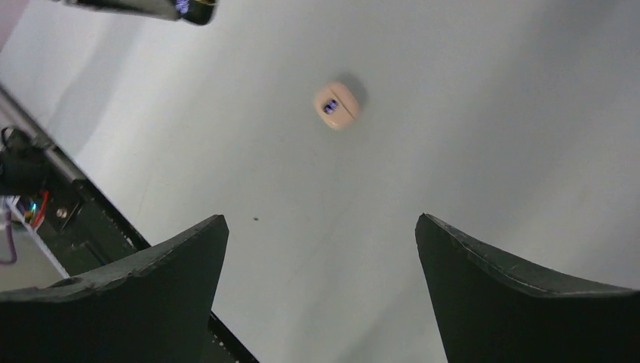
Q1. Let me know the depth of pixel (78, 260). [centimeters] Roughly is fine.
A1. Depth: 50 cm.

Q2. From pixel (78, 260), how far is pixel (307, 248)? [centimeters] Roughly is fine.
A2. Around 38 cm, point to point.

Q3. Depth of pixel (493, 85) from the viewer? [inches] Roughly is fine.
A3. About 14 in from the camera.

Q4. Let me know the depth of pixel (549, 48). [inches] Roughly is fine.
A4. 14 in, roughly.

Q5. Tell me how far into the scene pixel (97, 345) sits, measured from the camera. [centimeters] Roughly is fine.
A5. About 7 cm from the camera.

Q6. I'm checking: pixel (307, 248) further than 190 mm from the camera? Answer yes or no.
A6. Yes

